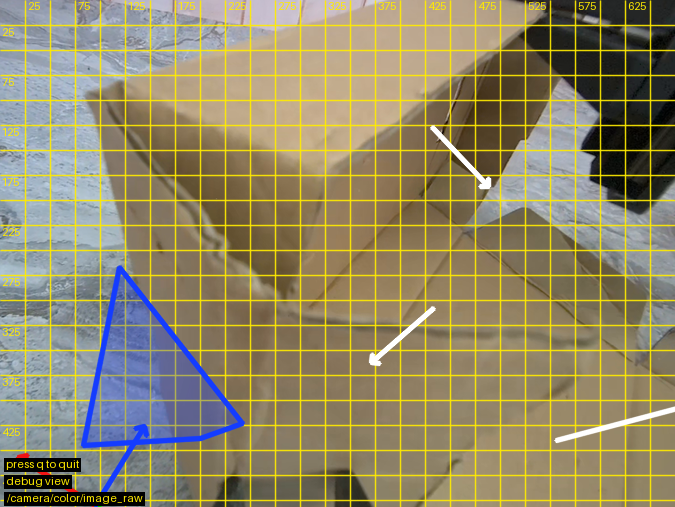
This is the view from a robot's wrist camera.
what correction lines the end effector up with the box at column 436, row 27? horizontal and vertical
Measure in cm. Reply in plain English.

Correction is 4.8 centimetres right and 10.0 centimetres up.

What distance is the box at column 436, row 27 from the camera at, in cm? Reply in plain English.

Approximately 11.9 centimetres.

